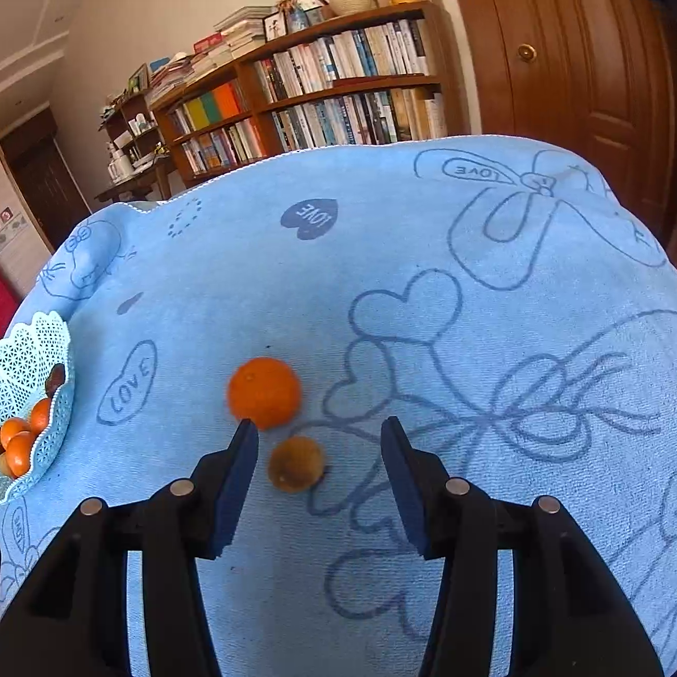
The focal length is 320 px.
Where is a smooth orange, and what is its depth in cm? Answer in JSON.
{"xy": [265, 391], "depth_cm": 15.8}
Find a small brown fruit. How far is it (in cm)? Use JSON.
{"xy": [57, 374], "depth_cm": 22.4}
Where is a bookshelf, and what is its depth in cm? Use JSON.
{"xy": [442, 80], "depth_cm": 66.1}
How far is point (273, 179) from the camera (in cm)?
37.7
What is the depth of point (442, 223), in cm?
24.6
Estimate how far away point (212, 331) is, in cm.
23.5
